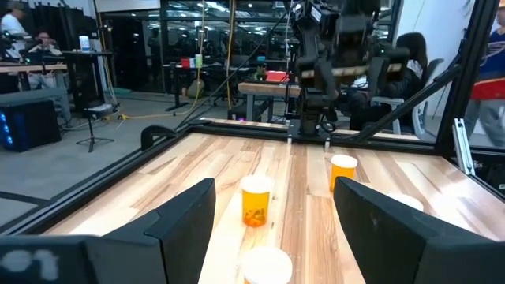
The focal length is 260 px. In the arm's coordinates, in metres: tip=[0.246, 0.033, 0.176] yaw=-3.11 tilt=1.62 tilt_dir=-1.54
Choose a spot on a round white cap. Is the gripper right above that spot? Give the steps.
Round white cap: at (255, 184)
Going straight down, the gripper lands: below the picture
Gap right in the picture ~ -0.002 m
Gap up in the picture ~ 0.244 m
Picture right, in the arm's axes = (cos(yaw), sin(yaw)) = (cos(-3.11), sin(-3.11)) = (-1.000, -0.032)
Picture up, in the arm's axes = (-sin(yaw), cos(yaw)) = (0.032, -1.000)
Move = gap right * picture right + gap up * picture up = -0.002 * (-1.000, -0.032) + 0.244 * (0.032, -1.000) = (0.010, -0.244) m
Target = tip + move = (0.246, 0.033) + (0.010, -0.244) = (0.256, -0.211) m
Distance to move = sqrt(0.010**2 + (-0.244)**2) = 0.244 m
Lined up (within 0.02 m)? 0.244 >= 0.02, so no
